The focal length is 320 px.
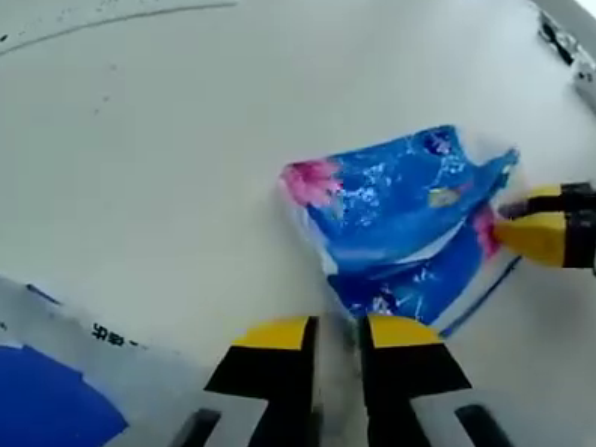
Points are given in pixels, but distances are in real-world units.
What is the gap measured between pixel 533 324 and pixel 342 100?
0.20m

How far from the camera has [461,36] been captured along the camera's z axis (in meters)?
0.32

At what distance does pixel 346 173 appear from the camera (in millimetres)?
159

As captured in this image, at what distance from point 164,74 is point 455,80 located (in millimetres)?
256

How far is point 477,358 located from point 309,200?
122mm

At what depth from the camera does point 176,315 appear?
4.80 inches

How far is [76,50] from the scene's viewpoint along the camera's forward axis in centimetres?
17.1

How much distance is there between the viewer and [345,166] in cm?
16.2

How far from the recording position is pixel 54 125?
0.14 metres

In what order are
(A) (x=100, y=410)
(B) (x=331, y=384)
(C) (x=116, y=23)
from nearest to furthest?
(A) (x=100, y=410) < (B) (x=331, y=384) < (C) (x=116, y=23)

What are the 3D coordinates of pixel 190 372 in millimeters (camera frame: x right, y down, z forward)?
(-40, 56, 105)

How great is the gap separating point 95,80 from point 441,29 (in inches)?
14.96

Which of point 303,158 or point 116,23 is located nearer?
point 303,158

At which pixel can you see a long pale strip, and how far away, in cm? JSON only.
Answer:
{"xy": [100, 20], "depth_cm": 19.1}

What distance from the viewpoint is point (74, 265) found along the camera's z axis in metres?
0.12

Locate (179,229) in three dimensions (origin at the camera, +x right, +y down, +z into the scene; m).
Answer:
(-0.054, 0.004, 0.139)

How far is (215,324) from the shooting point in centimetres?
12.5

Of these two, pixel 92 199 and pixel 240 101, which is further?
pixel 240 101
